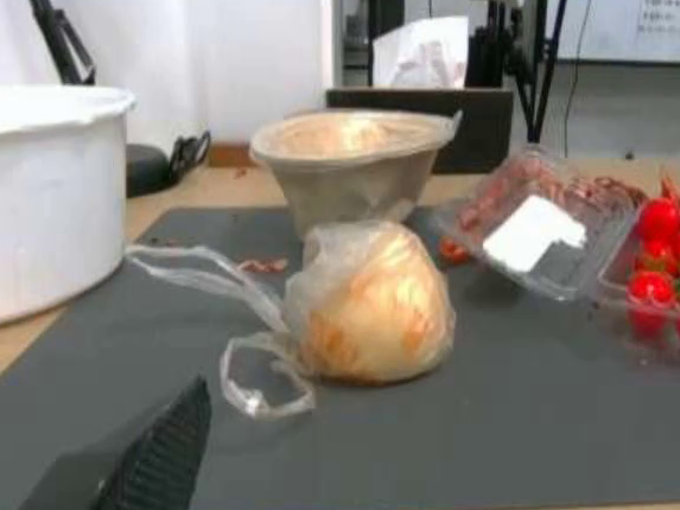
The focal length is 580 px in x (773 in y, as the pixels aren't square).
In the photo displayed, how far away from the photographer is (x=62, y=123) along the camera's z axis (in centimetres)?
35.5

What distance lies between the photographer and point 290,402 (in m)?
0.279

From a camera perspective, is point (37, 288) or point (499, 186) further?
point (499, 186)

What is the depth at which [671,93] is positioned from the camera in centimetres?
265.7

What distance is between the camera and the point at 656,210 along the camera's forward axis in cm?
38.6

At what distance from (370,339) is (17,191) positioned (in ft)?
0.712

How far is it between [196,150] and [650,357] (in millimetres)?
579

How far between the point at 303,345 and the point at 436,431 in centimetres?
7.6

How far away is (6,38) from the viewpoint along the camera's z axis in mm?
799

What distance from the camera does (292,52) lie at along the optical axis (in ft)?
2.493

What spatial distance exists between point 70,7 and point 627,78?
8.323 feet

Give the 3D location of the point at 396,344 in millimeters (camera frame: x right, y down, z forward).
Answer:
(28, 33, 280)

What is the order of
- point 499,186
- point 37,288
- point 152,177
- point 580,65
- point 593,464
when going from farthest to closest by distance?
point 580,65, point 152,177, point 499,186, point 37,288, point 593,464

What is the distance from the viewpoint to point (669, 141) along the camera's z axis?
106.98 inches

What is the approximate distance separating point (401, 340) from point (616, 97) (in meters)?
2.775

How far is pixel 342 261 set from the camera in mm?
282

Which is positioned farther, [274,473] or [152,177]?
[152,177]

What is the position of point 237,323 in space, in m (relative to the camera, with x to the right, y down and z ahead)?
(-0.062, 0.032, 0.360)

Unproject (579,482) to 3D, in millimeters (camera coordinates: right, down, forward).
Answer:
(96, 68, 219)

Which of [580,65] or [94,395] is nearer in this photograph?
[94,395]

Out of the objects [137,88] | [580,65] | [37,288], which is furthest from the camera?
[580,65]

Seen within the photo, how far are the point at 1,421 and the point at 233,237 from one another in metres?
0.251

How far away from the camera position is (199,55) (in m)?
0.772
